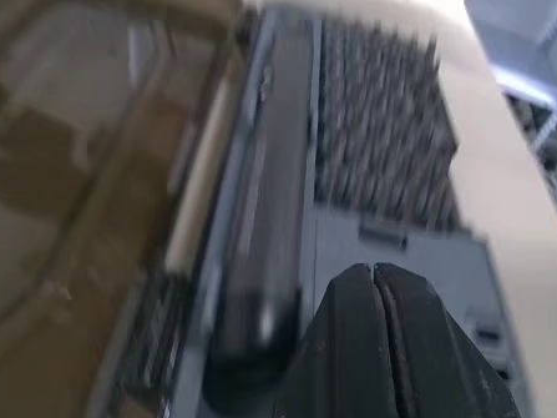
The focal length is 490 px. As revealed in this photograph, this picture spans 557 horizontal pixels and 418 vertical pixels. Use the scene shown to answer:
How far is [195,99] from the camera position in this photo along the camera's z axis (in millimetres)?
175

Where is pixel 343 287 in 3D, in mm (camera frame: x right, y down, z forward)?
(11, 13, 81)

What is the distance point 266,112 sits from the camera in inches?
5.92

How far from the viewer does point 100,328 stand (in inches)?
4.18

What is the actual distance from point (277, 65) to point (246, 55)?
0.03 meters

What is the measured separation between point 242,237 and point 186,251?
0.02m

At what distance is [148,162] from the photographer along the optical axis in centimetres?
14.5

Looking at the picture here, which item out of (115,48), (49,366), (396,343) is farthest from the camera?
(115,48)

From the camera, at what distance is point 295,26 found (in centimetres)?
20.0

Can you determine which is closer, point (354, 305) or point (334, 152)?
point (354, 305)

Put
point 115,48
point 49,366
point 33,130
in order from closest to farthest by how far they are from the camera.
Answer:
1. point 49,366
2. point 33,130
3. point 115,48

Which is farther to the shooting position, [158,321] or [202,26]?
[202,26]

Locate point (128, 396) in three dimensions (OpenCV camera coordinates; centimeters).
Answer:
(-3.0, 3.8, 10.0)

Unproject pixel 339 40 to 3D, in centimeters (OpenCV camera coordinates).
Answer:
(2.6, -7.0, 20.9)

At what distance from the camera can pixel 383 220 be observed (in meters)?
0.14

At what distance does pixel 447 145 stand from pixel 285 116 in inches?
2.47

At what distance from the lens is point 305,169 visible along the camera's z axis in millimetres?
139

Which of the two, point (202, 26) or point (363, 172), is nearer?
point (363, 172)

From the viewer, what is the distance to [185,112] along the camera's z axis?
16.7 cm

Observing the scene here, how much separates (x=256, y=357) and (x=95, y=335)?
3.5cm

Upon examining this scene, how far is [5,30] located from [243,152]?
0.308 ft

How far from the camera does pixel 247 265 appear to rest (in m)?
0.11

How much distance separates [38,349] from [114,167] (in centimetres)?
5.6
